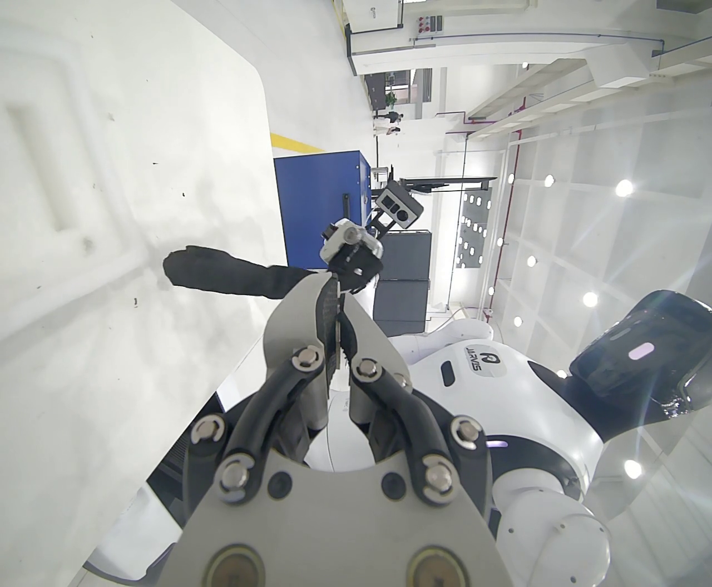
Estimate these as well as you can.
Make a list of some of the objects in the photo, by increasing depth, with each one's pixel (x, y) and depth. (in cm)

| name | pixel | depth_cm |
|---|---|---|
| blue cabinet | [314, 190] | 92.8 |
| dark gray cabinet | [375, 83] | 600.5 |

